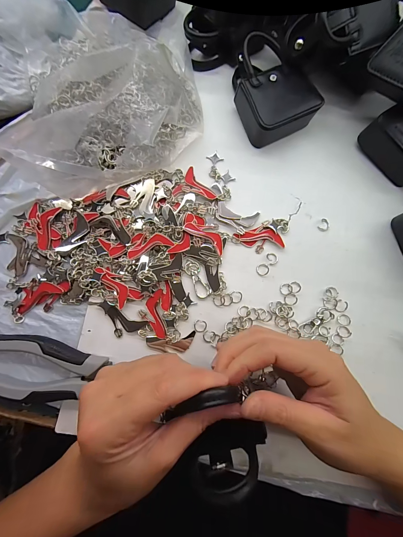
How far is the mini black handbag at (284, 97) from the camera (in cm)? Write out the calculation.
Opposite edges: (244, 40), (307, 124)
True span ≈ 11.3 cm
Span in pixels = √((307 − 244)² + (124 − 40)²) = 105 px
Focal length ≈ 250 px
Depth = focal length × true span / span in pixels = 250 × 11.3 / 105 = 26.9 cm
